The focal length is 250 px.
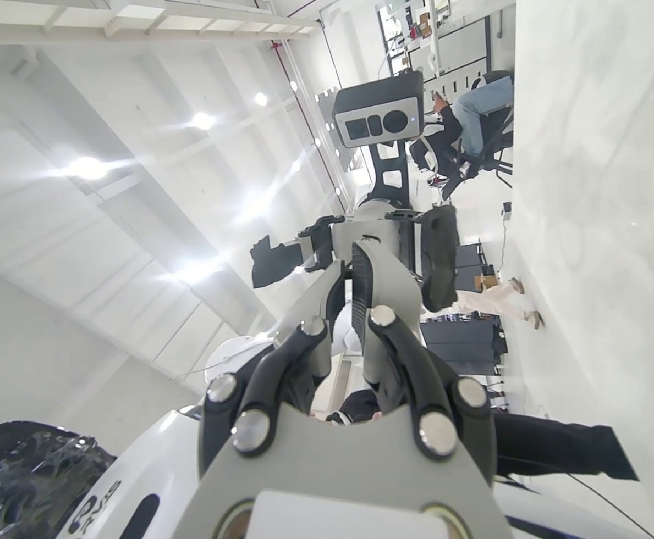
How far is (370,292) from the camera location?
0.327 feet

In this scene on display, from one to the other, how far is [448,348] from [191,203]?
5.228 metres

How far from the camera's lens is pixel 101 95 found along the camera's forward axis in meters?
3.560

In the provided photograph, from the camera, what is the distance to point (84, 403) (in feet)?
11.565

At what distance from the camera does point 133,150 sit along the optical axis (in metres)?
3.827

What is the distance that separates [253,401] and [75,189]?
4.799 meters

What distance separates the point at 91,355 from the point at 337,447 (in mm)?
4801

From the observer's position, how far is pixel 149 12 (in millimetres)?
3591

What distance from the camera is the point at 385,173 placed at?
243 mm

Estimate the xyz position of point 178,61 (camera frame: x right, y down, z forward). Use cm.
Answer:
(-242.7, -345.0, 410.9)

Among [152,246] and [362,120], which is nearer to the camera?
[362,120]

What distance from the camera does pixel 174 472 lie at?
0.357 metres

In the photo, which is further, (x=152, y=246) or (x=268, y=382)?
(x=152, y=246)

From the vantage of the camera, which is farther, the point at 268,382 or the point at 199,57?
the point at 199,57

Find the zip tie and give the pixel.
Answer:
(371, 240)

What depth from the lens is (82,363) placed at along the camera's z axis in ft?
11.516

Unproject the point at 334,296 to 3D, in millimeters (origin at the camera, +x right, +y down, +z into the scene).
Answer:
(4, 11, 107)

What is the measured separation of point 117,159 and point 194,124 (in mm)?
1341
